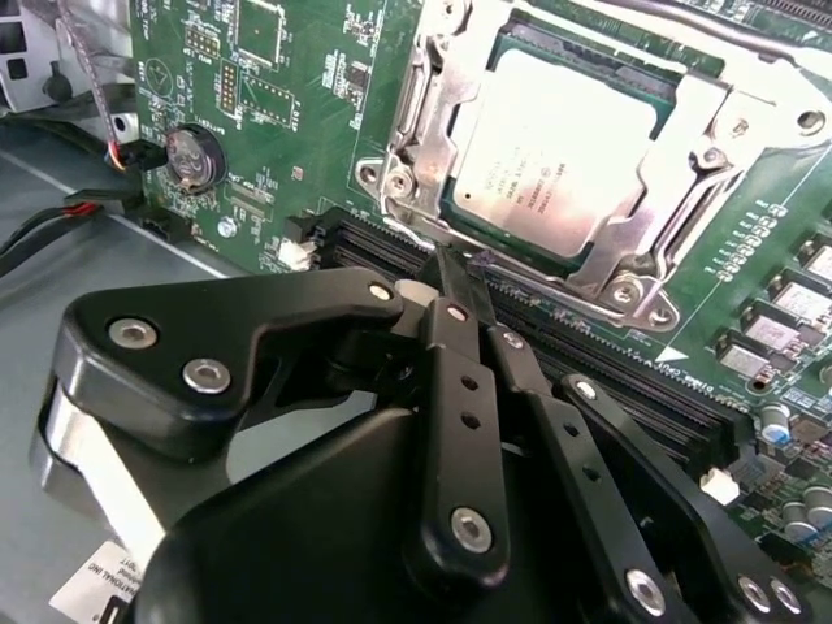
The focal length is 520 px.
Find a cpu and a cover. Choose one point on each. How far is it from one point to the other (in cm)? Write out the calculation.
Cpu: pixel (551, 150), depth ≈ 12.4 cm
Cover: pixel (702, 137), depth ≈ 11.0 cm
Offset in the image plane ≈ 2.9 cm
Depth offset = 12.4 - 11.0 = 1.4 cm
Total distance = √(offset in the image plane² + depth offset²) = √(2.9² + 1.4²) = 3.2 cm
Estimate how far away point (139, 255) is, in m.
0.200
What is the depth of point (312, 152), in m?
0.163
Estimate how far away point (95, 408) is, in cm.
6.8
